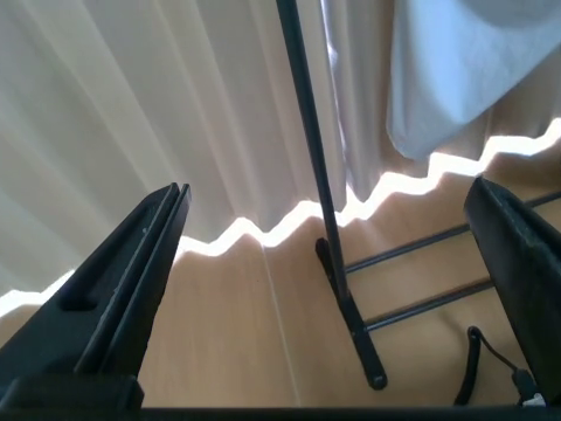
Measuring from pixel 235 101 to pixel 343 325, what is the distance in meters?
0.55

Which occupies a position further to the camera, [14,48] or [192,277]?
[192,277]

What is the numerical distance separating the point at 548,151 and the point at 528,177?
0.12 metres

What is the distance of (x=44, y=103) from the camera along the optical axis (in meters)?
0.70

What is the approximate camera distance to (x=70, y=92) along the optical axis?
26.89 inches

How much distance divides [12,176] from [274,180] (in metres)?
0.56

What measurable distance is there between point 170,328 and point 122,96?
0.58 meters

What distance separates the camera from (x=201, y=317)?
969mm

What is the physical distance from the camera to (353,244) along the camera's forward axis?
39.36 inches

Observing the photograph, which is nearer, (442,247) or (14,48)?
(14,48)

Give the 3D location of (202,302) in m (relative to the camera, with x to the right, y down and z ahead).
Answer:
(-0.203, 0.239, 0.996)

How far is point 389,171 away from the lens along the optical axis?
3.221 ft

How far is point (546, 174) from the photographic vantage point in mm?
981

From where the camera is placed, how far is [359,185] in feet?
3.22

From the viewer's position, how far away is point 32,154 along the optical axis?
765 millimetres

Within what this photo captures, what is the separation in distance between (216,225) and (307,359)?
412 mm

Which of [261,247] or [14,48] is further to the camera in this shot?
[261,247]

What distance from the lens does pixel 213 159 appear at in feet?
2.78

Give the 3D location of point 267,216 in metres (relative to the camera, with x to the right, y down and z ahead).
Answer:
(-0.036, 0.016, 1.026)

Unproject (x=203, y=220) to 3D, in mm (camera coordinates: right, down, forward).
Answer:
(-198, 24, 987)

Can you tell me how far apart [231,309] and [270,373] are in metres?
0.19
